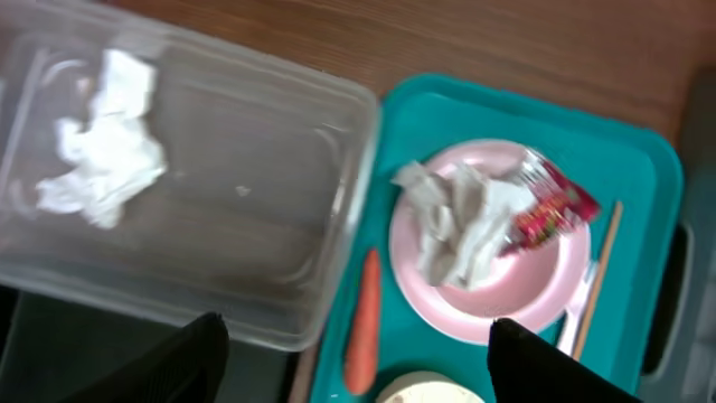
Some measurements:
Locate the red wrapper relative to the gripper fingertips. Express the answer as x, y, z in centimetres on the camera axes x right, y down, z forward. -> (14.3, -2.6, 17.6)
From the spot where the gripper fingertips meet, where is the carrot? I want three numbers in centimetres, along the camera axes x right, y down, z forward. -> (0.2, 7.0, 22.8)
